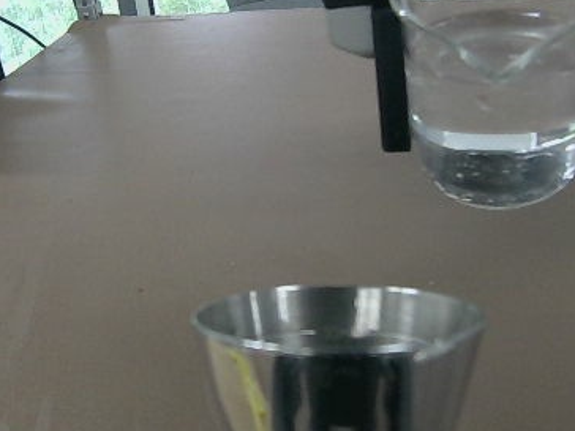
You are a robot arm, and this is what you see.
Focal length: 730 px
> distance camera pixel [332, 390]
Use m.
~0.101 metres.
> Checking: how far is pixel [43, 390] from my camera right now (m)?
~0.435 metres.
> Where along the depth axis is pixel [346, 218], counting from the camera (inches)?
~22.9 inches.
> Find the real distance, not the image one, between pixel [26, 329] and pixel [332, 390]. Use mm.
~431 millimetres.
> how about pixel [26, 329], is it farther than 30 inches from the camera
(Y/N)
N.
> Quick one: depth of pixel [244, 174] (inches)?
~26.2 inches.
